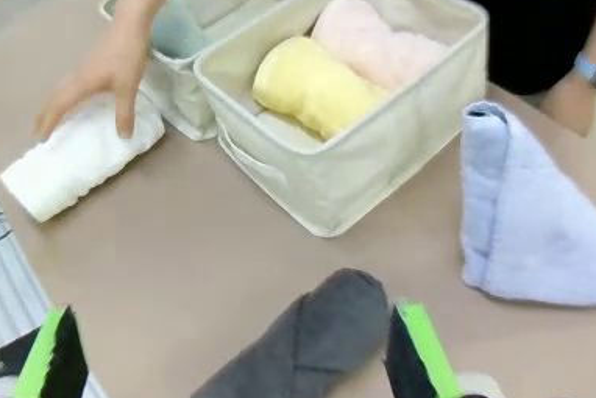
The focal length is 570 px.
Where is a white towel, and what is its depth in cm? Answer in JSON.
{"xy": [86, 153], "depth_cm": 68.5}
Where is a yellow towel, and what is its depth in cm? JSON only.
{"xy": [300, 83], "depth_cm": 64.9}
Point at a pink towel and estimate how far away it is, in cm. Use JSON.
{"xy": [384, 56], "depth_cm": 64.8}
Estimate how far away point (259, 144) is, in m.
0.570
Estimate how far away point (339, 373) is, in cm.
46.2
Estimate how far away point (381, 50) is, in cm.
65.5
